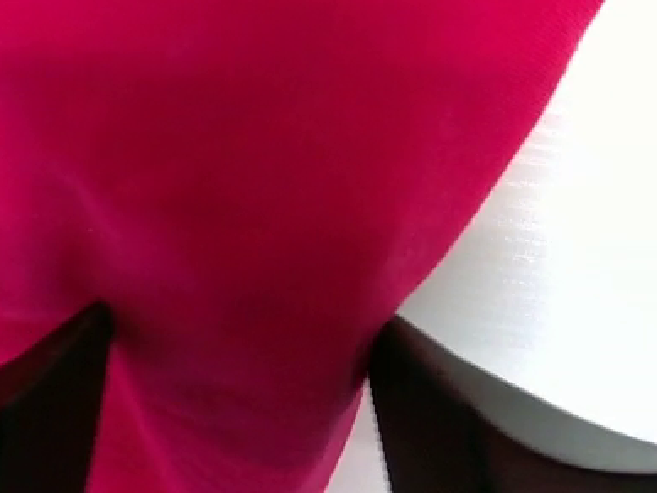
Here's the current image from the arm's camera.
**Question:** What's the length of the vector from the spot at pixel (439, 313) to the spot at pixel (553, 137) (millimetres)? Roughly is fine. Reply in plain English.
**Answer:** The distance separating the spot at pixel (439, 313) and the spot at pixel (553, 137) is roughly 44 millimeters.

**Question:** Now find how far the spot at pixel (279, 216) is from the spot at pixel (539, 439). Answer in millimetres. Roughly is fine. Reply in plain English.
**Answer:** The Euclidean distance from the spot at pixel (539, 439) to the spot at pixel (279, 216) measures 58 millimeters.

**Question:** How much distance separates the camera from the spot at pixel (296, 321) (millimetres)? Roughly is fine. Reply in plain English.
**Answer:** The distance between the lens and the spot at pixel (296, 321) is 126 millimeters.

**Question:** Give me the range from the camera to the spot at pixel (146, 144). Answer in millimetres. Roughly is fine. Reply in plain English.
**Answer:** The photo places the spot at pixel (146, 144) at a depth of 114 millimeters.

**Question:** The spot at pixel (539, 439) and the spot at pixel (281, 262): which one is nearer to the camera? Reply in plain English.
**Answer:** Comparing the spot at pixel (539, 439) with the spot at pixel (281, 262), the nearer to the camera is the spot at pixel (539, 439).

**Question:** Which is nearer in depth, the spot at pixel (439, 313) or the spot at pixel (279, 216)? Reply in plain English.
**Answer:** Checking the spot at pixel (439, 313) against the spot at pixel (279, 216), the one with less depth is the spot at pixel (279, 216).

